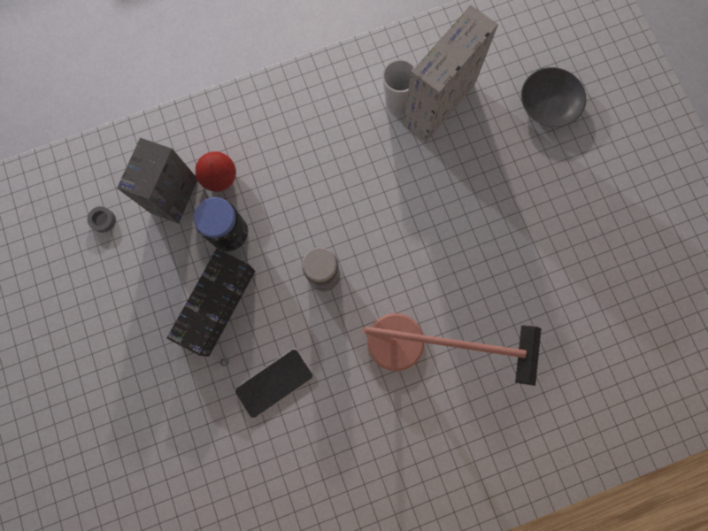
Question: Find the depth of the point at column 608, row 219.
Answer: 1125mm

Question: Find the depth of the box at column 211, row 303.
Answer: 1035mm

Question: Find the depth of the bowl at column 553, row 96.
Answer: 1174mm

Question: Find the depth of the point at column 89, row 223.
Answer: 1122mm

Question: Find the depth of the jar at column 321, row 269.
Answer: 990mm

